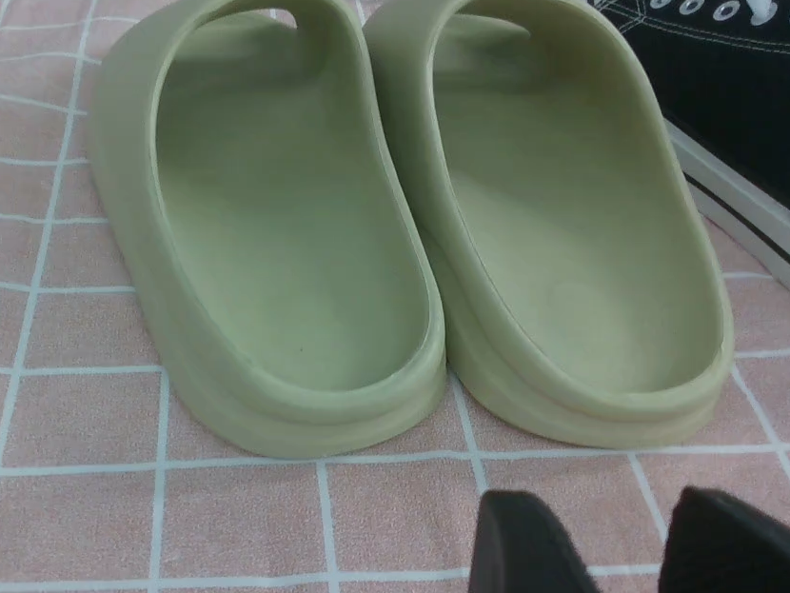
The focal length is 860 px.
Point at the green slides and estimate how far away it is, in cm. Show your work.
Location: (279, 257)
Edges: (126, 265), (400, 184)
Apparent span = sqrt((400 - 126)**2 + (265 - 184)**2) = 286 px
Physical span ~ 9.6 cm
Distance from the camera = focal length * physical span / apparent span = 860 * 9.6 / 286 = 28.9 cm
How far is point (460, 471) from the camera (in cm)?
25.8
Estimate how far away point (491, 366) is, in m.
0.263
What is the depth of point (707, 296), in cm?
27.2
